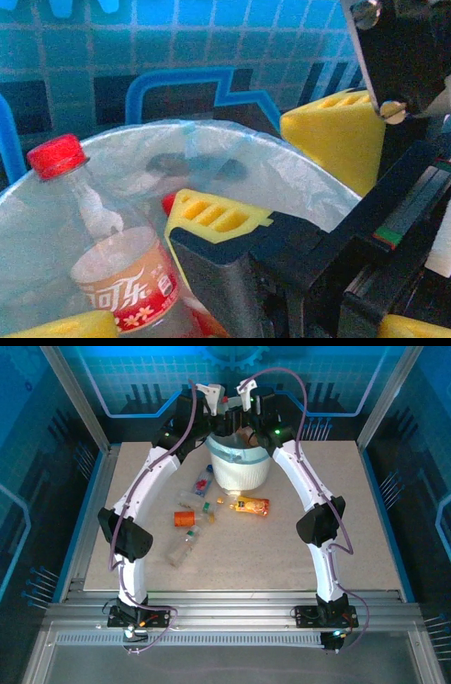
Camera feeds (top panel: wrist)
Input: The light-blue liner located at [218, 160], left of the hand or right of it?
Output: left
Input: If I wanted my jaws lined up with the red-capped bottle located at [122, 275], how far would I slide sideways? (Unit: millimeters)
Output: 76 left
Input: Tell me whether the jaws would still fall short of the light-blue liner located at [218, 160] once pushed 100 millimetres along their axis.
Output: Yes
